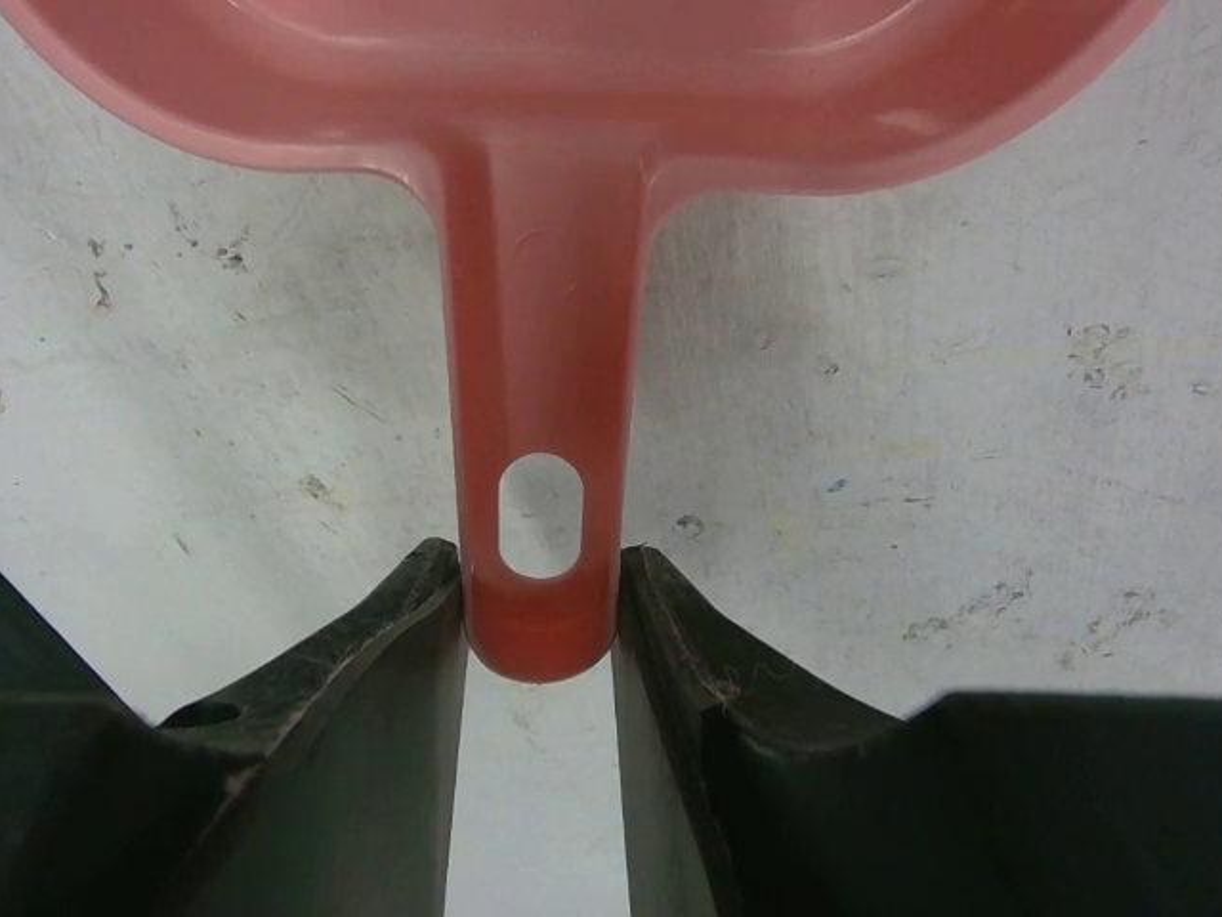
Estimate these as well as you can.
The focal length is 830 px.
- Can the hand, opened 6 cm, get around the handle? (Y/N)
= Y
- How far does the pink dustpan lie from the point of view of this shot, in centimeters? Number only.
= 11.6
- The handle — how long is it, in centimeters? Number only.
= 8.2
